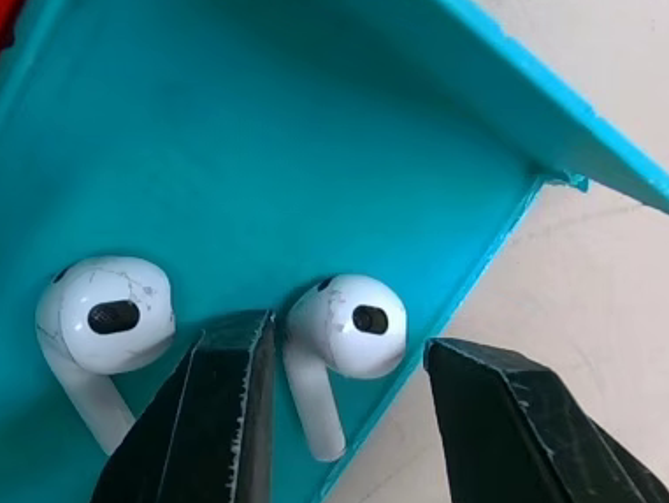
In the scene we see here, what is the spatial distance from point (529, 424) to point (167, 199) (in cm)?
5.4

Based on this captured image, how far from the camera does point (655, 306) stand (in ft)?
0.458

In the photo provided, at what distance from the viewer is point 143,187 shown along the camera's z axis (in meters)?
0.091

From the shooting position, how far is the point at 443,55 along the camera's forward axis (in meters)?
0.085

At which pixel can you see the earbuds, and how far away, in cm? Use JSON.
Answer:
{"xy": [343, 333], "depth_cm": 9.9}

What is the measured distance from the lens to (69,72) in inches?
3.21

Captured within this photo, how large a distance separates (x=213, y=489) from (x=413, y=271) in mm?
59

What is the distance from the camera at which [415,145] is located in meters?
0.105

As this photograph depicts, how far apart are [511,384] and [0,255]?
6.4cm

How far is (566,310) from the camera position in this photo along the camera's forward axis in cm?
13.3

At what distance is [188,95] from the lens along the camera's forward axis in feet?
0.296

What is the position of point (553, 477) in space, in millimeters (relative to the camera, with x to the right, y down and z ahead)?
(21, 22, 66)

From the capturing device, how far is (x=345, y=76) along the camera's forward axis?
0.099 m

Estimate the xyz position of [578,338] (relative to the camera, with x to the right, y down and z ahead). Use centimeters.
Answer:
(4.7, 1.7, 13.5)

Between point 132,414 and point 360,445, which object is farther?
point 360,445

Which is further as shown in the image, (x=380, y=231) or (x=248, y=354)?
(x=380, y=231)

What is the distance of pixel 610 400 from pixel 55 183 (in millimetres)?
114

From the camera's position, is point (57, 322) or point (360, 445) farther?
point (360, 445)
